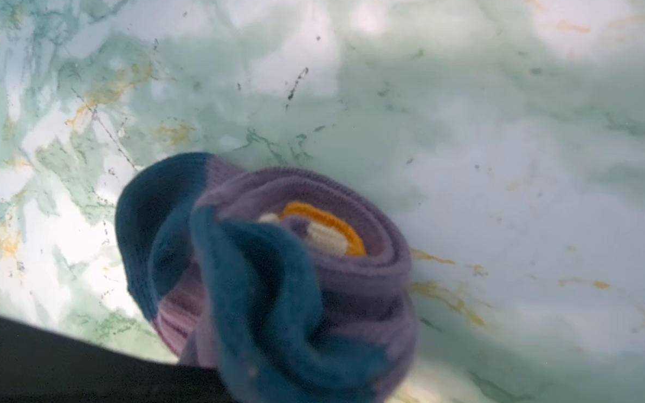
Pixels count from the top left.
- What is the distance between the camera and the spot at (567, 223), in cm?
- 9.1 centimeters
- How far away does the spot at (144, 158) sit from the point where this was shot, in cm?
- 16.6 centimeters
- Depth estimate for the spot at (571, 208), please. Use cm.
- 9.0 centimeters
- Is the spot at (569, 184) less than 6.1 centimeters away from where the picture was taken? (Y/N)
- N
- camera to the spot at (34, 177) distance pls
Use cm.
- 21.6 centimeters
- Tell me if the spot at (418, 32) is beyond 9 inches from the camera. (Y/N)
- N
